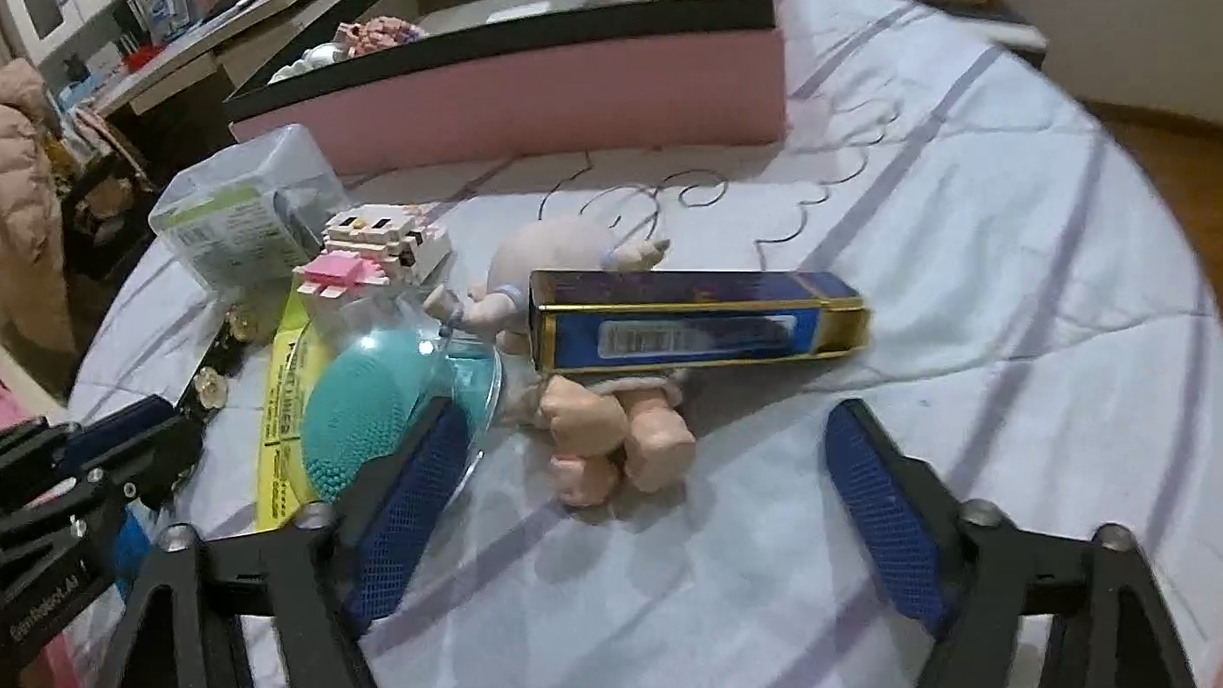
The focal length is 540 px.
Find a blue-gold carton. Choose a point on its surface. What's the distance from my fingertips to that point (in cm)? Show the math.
Where the fingertips would meet: at (647, 413), depth ≈ 12.9 cm
Blue-gold carton: at (588, 319), depth ≈ 10.2 cm
Ahead = object depth - fingertip depth = 10.2 - 12.9 = -2.7 cm
Right of the fingertips ≈ -1.1 cm
Down from the fingertips ≈ -2.6 cm
Straight-line distance = √(ahead² + right² + down²) = √((-2.7)² + (-1.1)² + (-2.6)²) = 3.9 cm
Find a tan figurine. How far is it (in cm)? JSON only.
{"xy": [593, 416], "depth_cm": 9.6}
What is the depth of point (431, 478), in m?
0.094
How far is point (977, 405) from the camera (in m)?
0.108
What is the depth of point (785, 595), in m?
0.091
